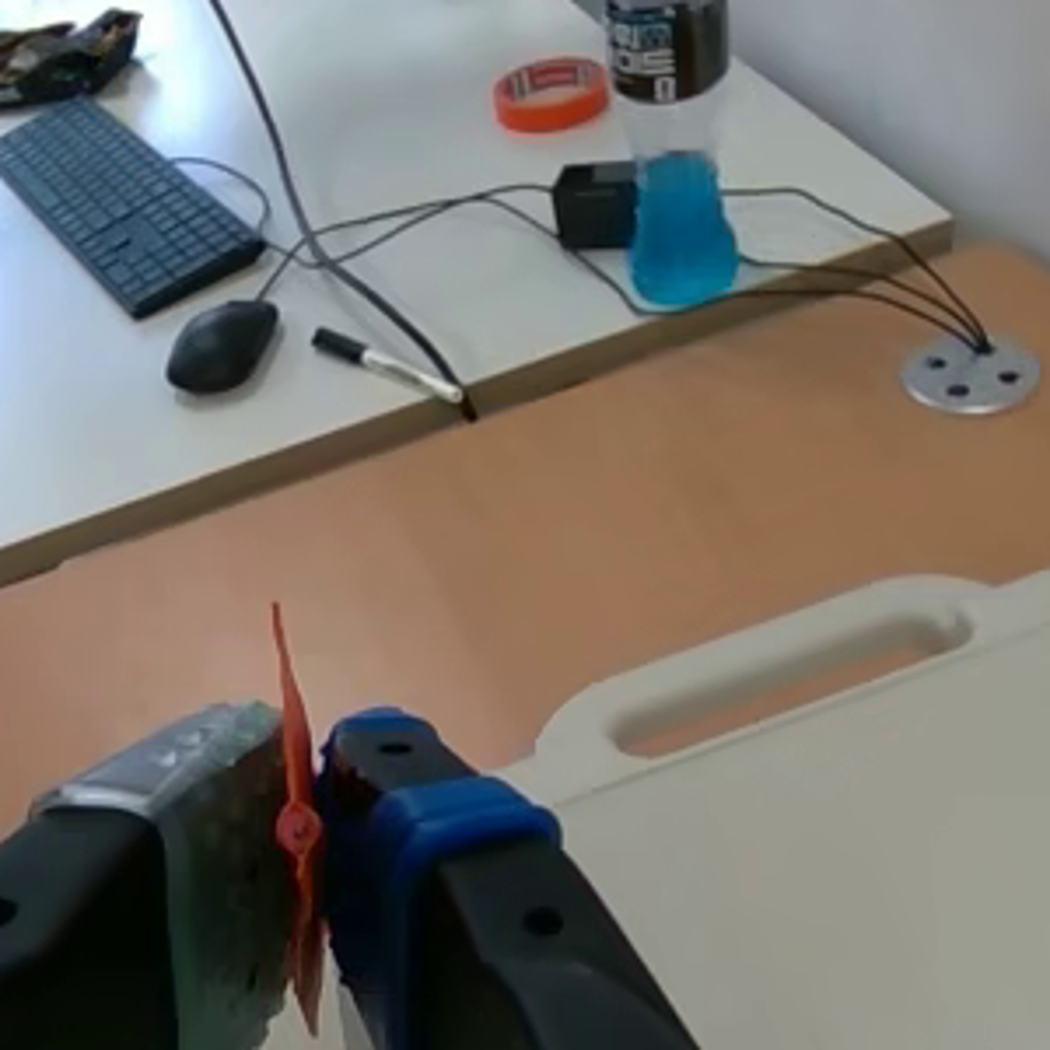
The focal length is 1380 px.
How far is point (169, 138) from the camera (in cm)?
118.5
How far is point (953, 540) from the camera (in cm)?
68.9
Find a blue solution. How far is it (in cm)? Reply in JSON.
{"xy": [684, 239], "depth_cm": 85.1}
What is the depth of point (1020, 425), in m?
0.739
